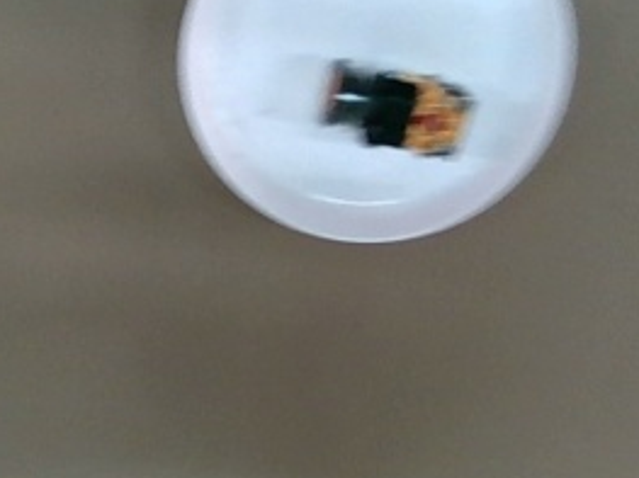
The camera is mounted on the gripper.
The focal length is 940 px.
Q: Point [312, 374] further away than point [436, 81]? Answer in JSON.
A: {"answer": true}
Q: Estimate the camera's range to point [331, 66]. Give it in meters. Answer in JSON.
A: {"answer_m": 0.463}
Q: Distance of point [438, 100] from the lens? Give it in meters. Answer in JSON.
A: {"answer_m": 0.451}
